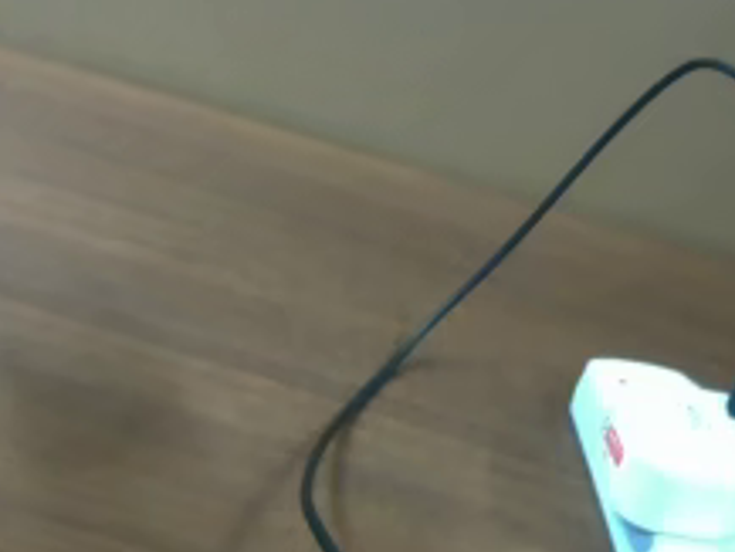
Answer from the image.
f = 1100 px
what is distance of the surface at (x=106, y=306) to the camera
44.9 cm.
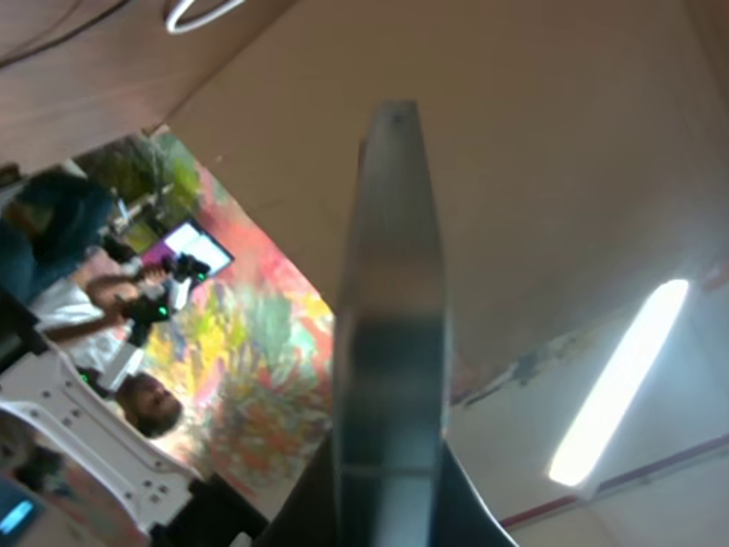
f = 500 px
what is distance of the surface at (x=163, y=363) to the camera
308.6 cm.
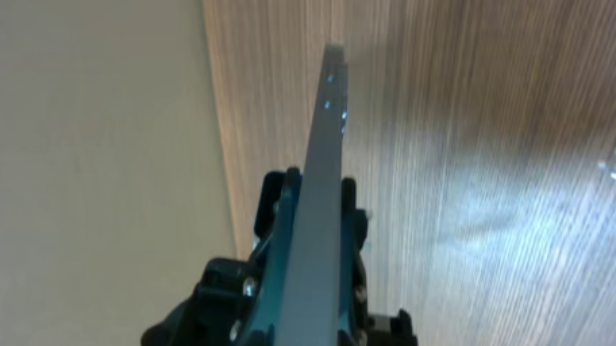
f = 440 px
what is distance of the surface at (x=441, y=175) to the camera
34.8 cm.
